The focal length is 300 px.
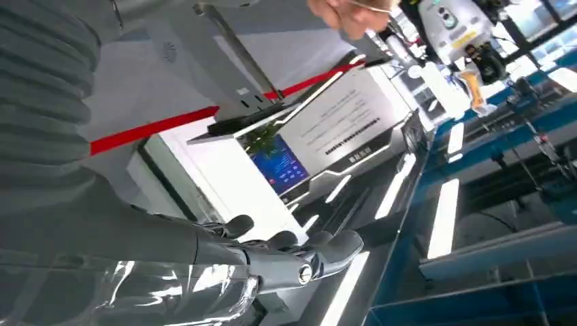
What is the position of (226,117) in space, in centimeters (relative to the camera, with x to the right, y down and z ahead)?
(-28.8, -22.0, 136.9)

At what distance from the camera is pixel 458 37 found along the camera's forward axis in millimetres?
1610

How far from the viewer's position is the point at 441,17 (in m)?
1.624

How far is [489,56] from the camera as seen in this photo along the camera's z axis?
1.679 m

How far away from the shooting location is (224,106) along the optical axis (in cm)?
135.1

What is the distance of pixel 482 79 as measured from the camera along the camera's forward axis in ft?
5.757

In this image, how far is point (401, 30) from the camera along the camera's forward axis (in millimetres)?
1895

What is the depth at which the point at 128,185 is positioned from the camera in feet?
13.701

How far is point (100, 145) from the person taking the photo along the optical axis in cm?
104.0

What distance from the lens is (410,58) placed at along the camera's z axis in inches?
73.34
